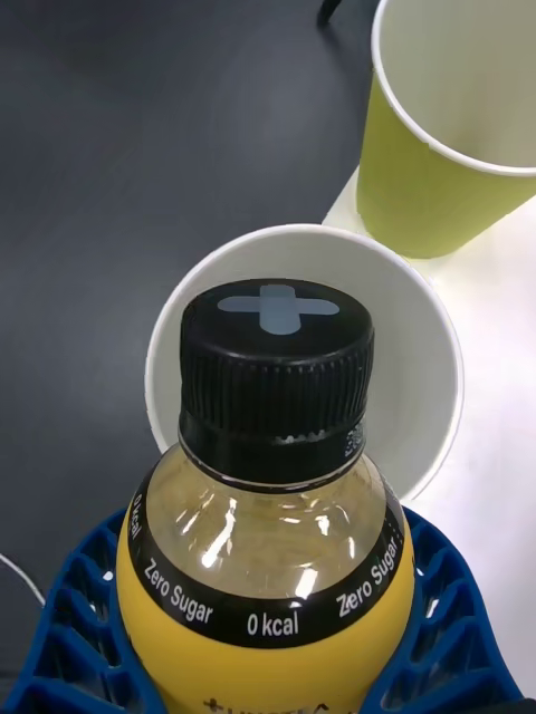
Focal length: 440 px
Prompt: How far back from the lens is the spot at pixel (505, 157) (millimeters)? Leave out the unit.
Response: 461

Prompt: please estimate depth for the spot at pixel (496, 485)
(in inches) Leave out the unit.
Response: 19.4

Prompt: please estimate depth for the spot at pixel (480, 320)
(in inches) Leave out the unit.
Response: 20.5

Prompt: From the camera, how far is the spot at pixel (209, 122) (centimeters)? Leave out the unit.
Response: 138.8

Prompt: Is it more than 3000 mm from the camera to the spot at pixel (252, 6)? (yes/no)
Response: No.

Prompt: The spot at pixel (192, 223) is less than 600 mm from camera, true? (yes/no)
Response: No.

